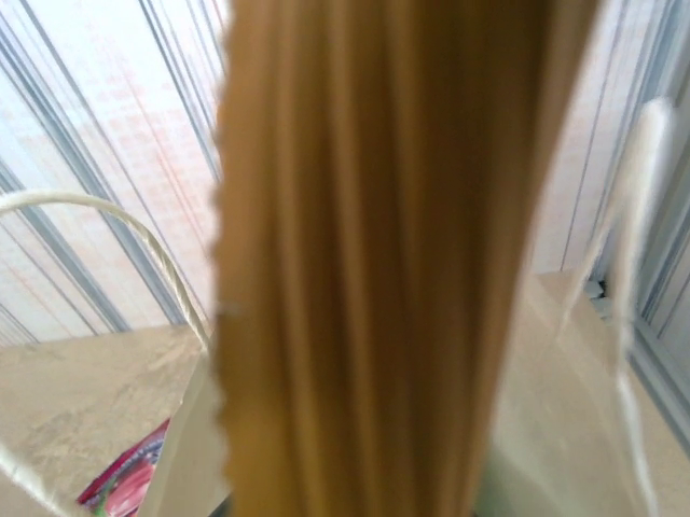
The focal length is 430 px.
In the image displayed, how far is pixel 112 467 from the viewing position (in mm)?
408

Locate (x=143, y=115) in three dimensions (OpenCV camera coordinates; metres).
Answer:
(-0.180, -0.127, 0.383)

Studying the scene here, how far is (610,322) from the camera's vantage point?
1.557 feet

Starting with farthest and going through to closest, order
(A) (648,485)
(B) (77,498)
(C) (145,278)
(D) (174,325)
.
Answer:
(D) (174,325)
(C) (145,278)
(B) (77,498)
(A) (648,485)

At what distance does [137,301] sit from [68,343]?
13.5 cm

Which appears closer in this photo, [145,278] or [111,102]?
[111,102]

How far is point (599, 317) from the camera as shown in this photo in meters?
0.47

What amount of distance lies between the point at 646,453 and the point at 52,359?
0.68 m

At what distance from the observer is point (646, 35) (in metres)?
0.35

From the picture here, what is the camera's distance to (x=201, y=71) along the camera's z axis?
0.36 m

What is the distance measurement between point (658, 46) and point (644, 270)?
0.779 ft

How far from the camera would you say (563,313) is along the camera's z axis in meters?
0.47

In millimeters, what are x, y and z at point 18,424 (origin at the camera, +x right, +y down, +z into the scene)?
(-378, 198, 493)

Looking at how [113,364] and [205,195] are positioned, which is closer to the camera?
[205,195]

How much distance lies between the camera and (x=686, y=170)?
0.39 meters

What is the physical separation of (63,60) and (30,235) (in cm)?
21.7

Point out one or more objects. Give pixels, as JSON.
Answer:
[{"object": "cord handle", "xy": [138, 227]}]

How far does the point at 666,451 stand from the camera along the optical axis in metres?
0.36
